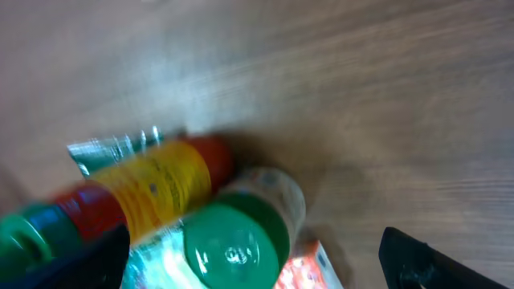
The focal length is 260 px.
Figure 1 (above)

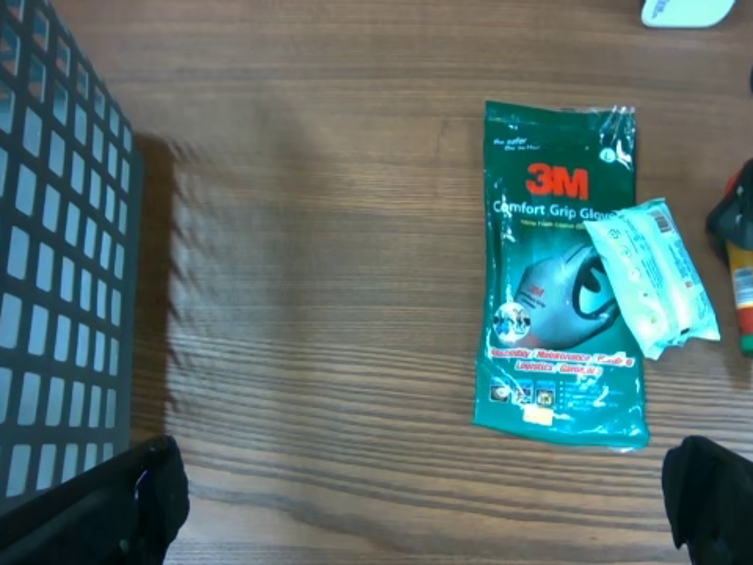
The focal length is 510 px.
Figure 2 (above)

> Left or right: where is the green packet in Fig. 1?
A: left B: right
A
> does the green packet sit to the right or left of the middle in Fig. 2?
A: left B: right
B
